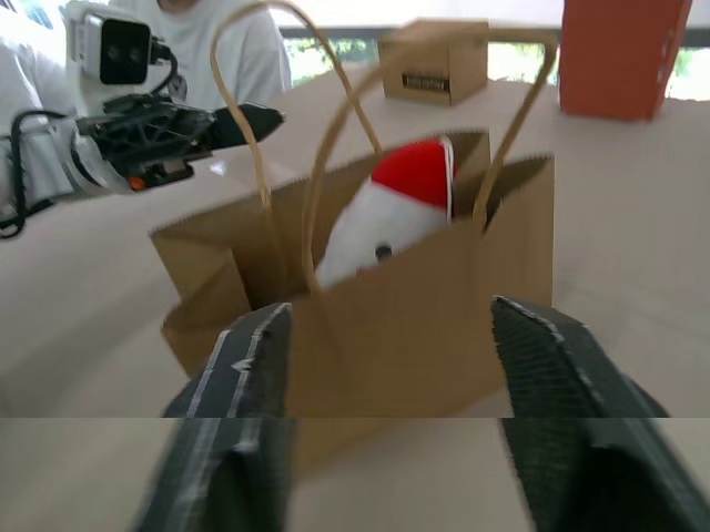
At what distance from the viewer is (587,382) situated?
0.064 meters

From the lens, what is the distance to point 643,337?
0.291 metres

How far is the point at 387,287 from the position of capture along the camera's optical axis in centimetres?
21.3

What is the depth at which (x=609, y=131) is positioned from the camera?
19.66 inches

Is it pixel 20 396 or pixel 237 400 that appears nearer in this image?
pixel 237 400

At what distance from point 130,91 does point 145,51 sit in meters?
0.032

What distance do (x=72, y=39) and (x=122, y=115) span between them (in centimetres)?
5.4

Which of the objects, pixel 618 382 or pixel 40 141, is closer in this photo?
pixel 618 382

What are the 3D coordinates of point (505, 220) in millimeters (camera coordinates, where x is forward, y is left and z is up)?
(222, -80, 23)

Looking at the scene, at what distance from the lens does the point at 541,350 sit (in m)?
0.077

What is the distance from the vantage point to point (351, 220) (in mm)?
247

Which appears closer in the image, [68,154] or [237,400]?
[237,400]

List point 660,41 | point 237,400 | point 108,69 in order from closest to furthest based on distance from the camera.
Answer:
point 237,400 < point 108,69 < point 660,41

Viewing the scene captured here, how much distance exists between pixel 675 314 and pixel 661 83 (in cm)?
33.9

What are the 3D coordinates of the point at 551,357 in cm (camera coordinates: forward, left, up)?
(7.3, -3.4, -1.5)

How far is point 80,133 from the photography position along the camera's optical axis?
11.73 inches

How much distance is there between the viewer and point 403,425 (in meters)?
0.269

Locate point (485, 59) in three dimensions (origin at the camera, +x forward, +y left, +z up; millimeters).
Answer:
(633, -199, 302)

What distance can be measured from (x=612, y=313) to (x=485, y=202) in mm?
160

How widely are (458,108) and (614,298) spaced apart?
39.8 cm

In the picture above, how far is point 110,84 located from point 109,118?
0.022 meters

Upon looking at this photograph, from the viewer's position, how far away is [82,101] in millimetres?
299

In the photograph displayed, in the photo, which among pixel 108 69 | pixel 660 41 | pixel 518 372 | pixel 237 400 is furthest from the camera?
pixel 660 41
